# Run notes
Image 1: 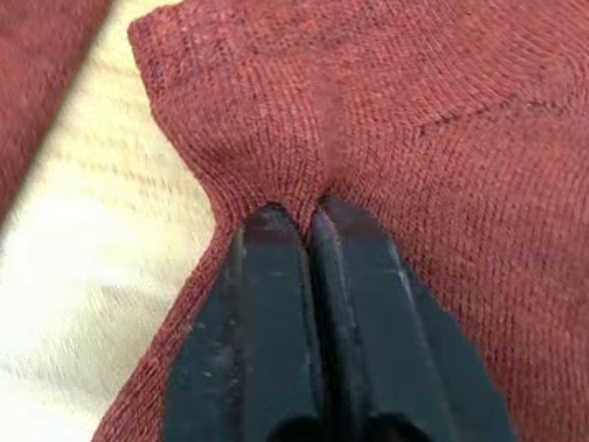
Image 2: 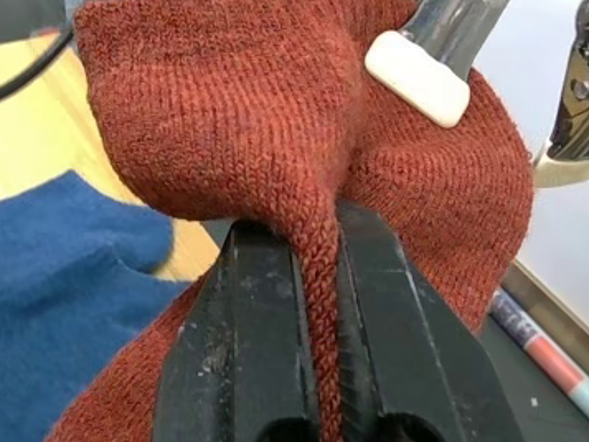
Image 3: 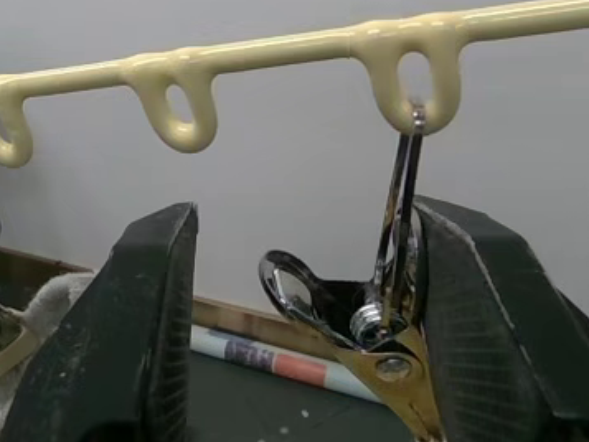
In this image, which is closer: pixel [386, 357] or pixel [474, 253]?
Pixel [474, 253].
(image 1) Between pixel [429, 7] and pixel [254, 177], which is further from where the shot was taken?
Pixel [429, 7].
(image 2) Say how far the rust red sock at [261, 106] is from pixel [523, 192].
About 5.5cm.
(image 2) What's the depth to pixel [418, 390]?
About 6.4cm.
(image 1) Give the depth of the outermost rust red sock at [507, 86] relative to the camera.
About 11.7cm.
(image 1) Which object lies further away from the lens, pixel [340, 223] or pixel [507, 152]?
Pixel [507, 152].
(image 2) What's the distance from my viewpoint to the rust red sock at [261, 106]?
About 8.9cm.
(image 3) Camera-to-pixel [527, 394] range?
About 6.6cm.
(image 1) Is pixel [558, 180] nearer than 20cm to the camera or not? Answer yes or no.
Yes.
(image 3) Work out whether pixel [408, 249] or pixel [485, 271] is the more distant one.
Pixel [408, 249].
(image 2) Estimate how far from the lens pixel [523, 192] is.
About 11.8cm.
